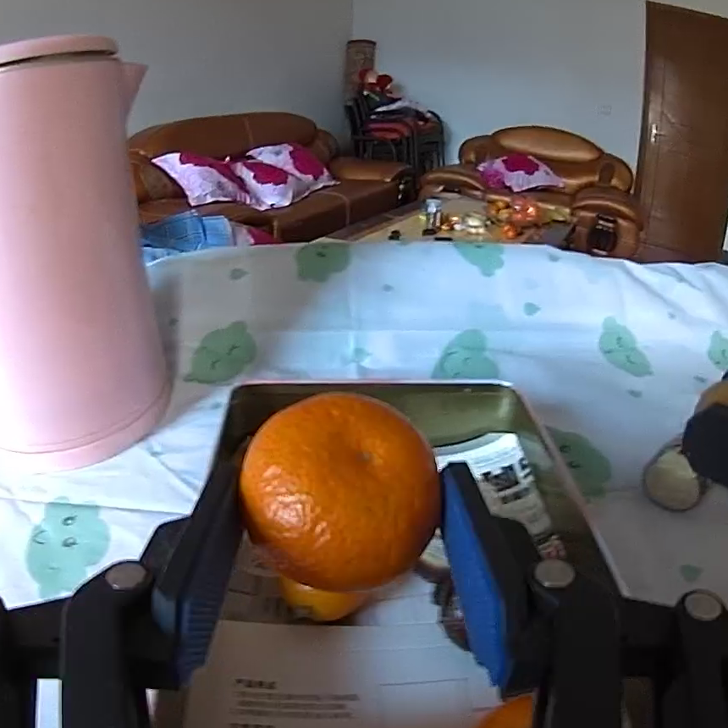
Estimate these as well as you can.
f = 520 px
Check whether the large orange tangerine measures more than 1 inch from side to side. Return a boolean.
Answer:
true
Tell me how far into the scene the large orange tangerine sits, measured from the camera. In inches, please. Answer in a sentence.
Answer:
I'd estimate 3.9 inches.
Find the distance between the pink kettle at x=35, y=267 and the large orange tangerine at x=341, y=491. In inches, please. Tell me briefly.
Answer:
approx 8.1 inches
